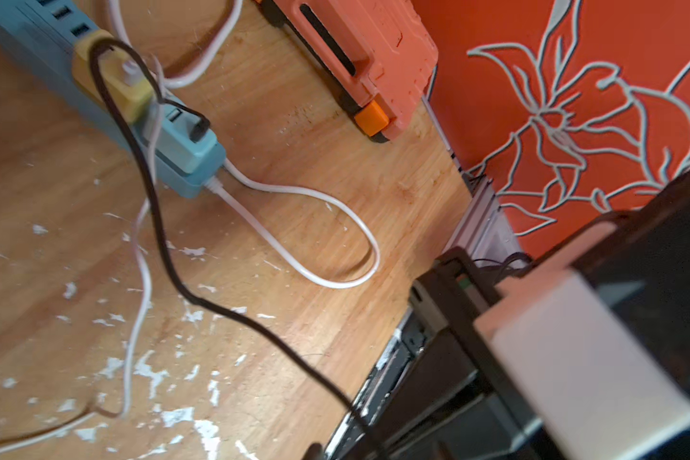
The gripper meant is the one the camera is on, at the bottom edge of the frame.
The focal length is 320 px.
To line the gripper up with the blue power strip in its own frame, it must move 13.1 centimeters up.
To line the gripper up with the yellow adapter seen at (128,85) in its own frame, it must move 9.8 centimeters up.
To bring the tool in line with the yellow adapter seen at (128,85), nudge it left.
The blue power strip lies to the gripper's left.
